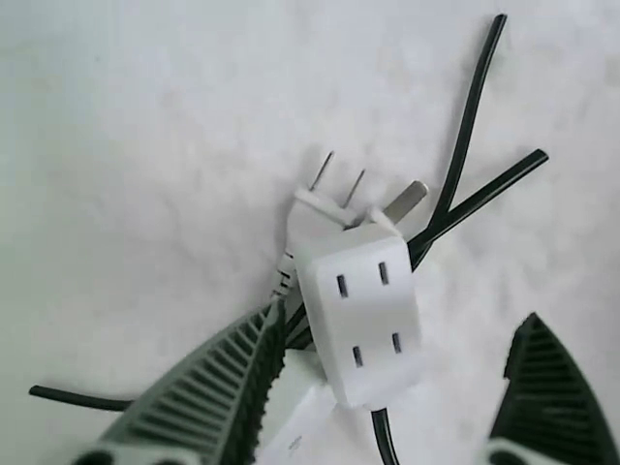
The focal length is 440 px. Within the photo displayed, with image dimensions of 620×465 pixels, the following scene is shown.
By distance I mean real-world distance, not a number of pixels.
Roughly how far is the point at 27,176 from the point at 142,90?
5.8cm

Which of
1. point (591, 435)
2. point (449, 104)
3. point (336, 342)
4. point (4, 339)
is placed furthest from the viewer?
point (4, 339)

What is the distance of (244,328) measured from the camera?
0.11 metres

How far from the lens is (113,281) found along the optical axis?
0.562ft

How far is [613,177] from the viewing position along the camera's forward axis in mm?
150

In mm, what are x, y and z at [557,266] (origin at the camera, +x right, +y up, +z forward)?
(87, -12, 154)

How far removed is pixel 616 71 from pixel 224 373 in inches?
6.25

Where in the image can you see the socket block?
(363, 321)

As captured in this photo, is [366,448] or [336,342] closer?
[336,342]

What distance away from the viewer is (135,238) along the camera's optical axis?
169mm

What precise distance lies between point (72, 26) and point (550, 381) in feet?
0.64

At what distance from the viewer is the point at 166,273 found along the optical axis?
6.65 inches

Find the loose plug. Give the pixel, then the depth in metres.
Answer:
(321, 208), 0.159 metres

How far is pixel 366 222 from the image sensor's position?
147 mm

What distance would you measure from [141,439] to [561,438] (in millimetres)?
76

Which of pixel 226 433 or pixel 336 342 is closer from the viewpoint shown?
pixel 226 433

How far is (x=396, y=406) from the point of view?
163 mm

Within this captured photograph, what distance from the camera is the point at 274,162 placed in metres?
0.16

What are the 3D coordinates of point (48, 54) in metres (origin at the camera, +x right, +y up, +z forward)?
(-0.100, 0.069, 0.169)
